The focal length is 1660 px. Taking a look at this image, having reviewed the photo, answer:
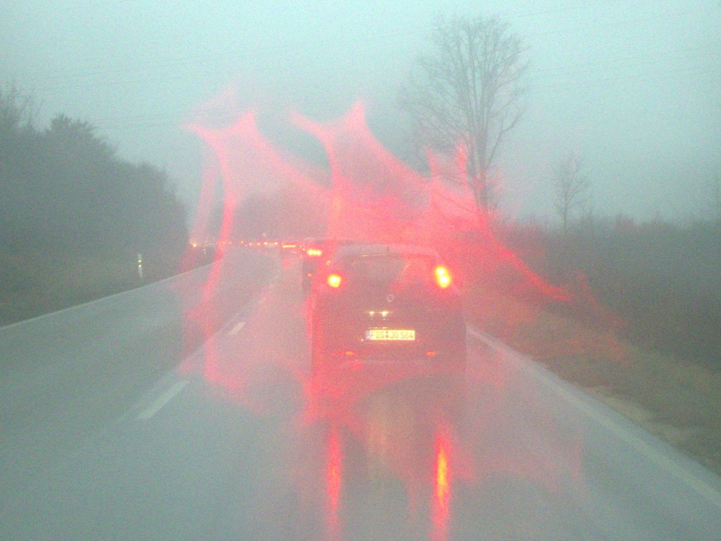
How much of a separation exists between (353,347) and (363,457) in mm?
1111

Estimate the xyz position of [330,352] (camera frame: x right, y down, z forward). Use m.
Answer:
(-0.30, 0.83, 16.82)

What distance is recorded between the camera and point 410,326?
16774 mm

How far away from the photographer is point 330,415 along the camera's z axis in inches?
656

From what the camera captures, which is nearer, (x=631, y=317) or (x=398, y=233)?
(x=398, y=233)

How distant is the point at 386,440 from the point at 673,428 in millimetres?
4227

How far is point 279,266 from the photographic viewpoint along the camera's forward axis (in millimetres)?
43544

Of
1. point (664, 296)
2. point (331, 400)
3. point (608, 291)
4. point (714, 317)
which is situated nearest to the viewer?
point (331, 400)

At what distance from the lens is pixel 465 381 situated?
16.7 m

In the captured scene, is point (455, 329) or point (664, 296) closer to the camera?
point (455, 329)

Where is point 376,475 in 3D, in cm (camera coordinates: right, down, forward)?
(16, 204, 1662)

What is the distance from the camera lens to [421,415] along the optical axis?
55.0 ft

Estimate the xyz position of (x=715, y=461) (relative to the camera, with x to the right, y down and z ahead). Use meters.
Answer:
(2.51, 1.34, 11.72)

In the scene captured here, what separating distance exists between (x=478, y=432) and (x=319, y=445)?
1.61m

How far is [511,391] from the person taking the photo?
16.6 metres

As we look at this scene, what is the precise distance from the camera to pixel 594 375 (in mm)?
17970

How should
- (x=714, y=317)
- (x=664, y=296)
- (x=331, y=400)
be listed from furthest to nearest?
(x=664, y=296) → (x=714, y=317) → (x=331, y=400)

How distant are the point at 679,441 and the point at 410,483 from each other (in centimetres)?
444

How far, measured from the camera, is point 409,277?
16843mm

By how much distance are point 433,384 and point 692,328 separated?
16.1m

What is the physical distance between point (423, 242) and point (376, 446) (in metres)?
2.09

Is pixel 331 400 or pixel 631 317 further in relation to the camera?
pixel 631 317

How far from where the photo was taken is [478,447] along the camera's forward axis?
1674 cm
